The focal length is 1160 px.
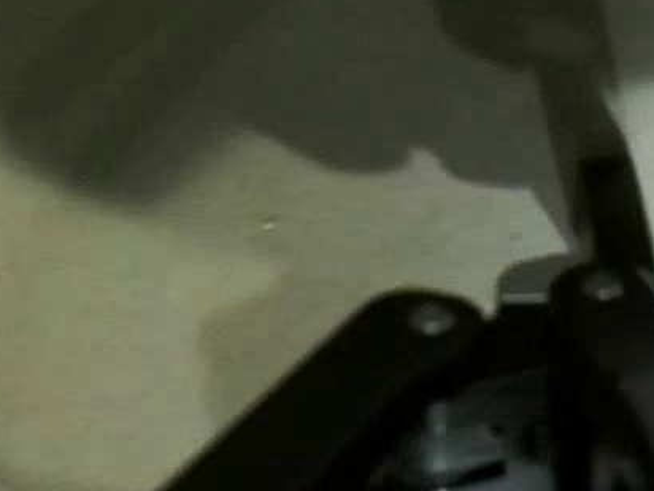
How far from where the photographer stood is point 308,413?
108 mm

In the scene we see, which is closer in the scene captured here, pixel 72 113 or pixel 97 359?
pixel 72 113

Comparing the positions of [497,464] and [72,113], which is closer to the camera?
[497,464]

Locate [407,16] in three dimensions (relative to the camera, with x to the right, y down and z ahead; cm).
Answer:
(1.1, -3.1, 15.7)

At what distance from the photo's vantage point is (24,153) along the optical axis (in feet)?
0.59

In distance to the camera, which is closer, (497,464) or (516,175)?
(497,464)

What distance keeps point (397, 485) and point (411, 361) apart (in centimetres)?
1.4

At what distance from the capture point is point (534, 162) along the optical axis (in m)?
0.17

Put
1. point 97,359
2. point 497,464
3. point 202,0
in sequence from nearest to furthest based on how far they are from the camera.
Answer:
point 497,464, point 202,0, point 97,359

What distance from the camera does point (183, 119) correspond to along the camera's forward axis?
172mm

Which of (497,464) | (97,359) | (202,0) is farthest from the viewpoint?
(97,359)

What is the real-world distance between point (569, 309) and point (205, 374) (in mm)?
90

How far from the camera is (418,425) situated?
4.38 inches

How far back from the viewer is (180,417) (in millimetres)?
204

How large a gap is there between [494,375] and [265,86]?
0.07 metres

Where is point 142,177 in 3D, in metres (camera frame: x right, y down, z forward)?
(-0.026, -0.010, 0.179)

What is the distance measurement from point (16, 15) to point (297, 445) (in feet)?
0.29

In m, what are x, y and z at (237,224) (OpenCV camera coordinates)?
(-0.013, -0.003, 0.181)

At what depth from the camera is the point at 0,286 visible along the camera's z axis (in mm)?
195

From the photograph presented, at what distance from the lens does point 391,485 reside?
118 millimetres

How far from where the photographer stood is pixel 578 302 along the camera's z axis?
0.398ft

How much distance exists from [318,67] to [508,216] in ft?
0.12
